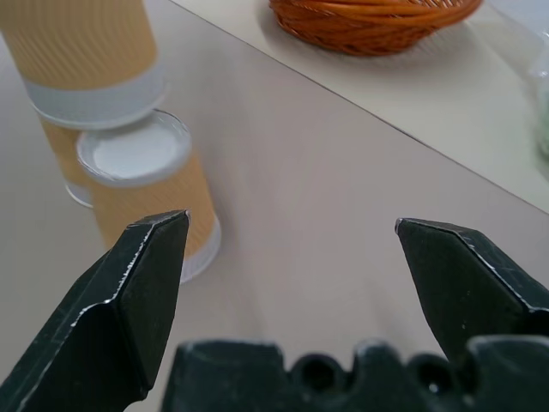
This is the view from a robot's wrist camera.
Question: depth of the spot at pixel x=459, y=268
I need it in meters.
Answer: 0.073

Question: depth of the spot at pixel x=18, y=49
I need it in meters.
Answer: 0.140

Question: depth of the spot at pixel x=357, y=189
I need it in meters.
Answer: 0.262

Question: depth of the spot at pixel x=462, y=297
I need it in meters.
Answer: 0.072

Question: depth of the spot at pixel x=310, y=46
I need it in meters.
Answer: 0.405

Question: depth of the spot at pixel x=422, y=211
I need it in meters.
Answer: 0.249

